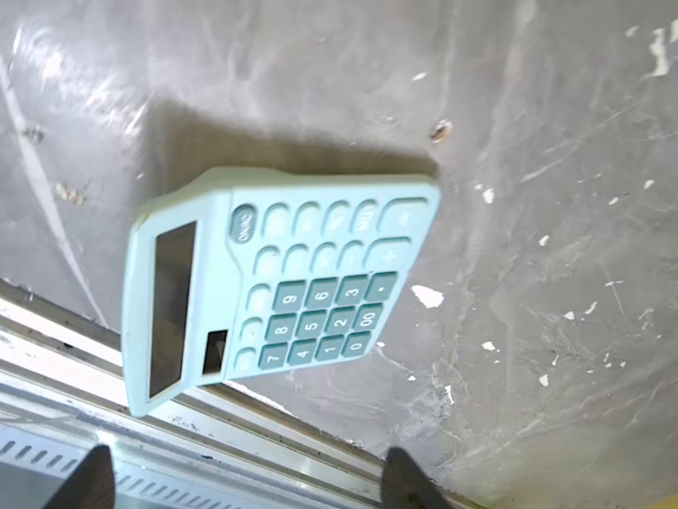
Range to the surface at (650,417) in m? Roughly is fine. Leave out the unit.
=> 0.48
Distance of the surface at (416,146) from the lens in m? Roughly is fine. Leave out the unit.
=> 0.22
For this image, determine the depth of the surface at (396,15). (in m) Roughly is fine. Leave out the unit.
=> 0.17
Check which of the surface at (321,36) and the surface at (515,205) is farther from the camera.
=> surface at (515,205)
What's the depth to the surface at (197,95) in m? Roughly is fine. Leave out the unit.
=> 0.17
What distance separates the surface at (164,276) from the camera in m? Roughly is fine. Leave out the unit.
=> 0.17
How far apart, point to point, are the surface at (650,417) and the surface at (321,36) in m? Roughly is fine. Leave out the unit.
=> 0.47
